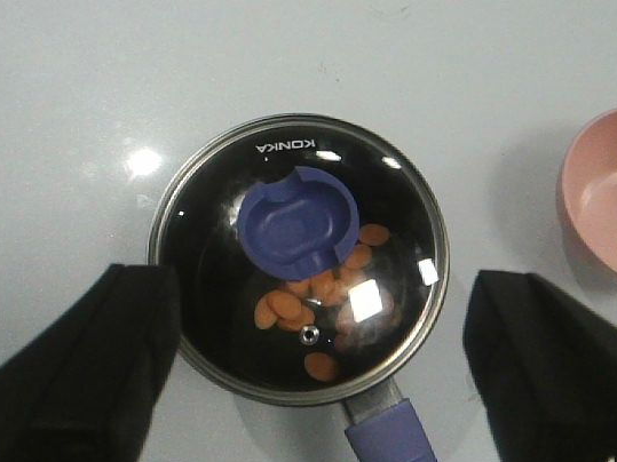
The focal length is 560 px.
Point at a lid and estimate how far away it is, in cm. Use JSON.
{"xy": [298, 229], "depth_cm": 28.4}
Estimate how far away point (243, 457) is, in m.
0.36
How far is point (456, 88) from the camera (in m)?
0.47
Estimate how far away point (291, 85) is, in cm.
46.5
